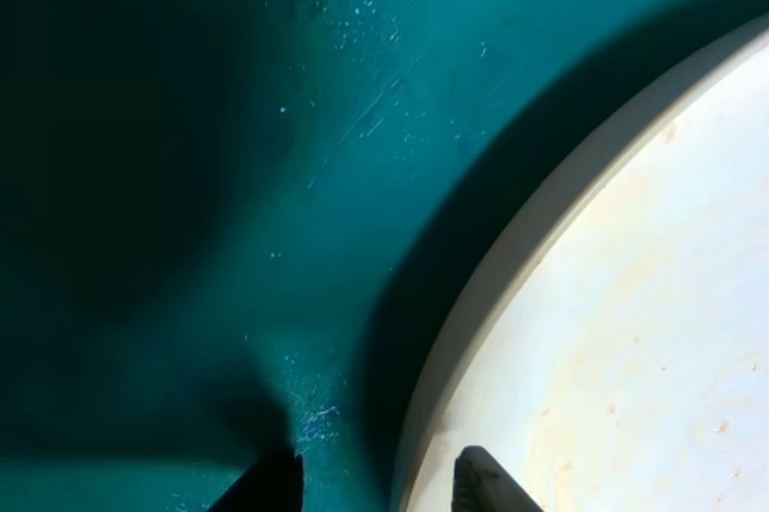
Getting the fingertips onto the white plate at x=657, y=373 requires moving 6 centimetres right, 0 centimetres up and 2 centimetres forward.
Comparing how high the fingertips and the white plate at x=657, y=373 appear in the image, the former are lower.
